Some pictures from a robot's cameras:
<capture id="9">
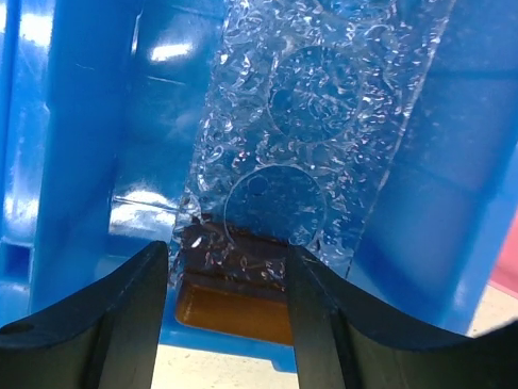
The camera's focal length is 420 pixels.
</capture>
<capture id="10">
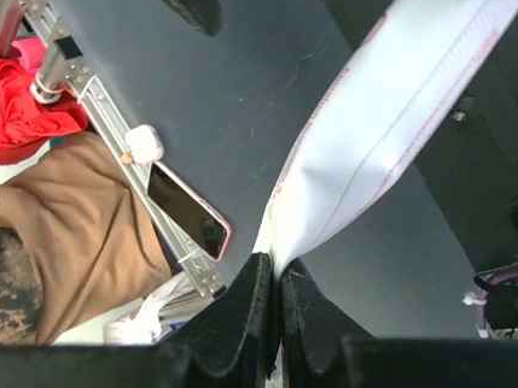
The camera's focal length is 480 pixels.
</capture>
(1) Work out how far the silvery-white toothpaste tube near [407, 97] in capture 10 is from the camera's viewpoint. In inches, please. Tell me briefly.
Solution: 5.1 inches or so.
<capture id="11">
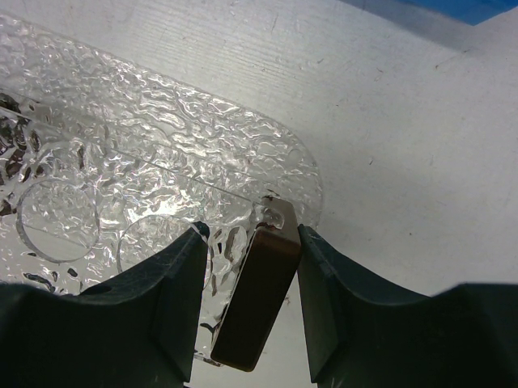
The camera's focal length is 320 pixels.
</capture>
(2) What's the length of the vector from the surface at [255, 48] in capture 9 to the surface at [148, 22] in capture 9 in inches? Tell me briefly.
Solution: approx 3.0 inches
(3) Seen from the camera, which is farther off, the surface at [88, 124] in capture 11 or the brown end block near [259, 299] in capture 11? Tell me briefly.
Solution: The surface at [88, 124] in capture 11, by depth.
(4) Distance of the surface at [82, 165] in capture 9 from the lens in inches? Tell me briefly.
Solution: Estimated at 5.9 inches.
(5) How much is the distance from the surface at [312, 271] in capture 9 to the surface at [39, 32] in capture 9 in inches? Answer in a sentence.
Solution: My estimate is 3.6 inches.
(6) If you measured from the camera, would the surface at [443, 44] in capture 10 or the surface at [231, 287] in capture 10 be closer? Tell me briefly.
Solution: Should be the surface at [231, 287] in capture 10.
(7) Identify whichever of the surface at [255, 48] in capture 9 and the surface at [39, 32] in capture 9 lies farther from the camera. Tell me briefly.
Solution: Farther: the surface at [255, 48] in capture 9
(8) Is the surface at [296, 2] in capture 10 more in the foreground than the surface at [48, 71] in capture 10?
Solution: yes
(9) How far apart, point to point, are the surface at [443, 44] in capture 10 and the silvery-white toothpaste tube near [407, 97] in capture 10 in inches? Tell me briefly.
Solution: roughly 0.7 inches
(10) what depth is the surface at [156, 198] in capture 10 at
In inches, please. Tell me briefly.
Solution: Depth: 27.4 inches.
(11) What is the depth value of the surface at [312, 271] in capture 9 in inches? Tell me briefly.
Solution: Somewhere near 4.4 inches.
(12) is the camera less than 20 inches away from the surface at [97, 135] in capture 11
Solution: yes
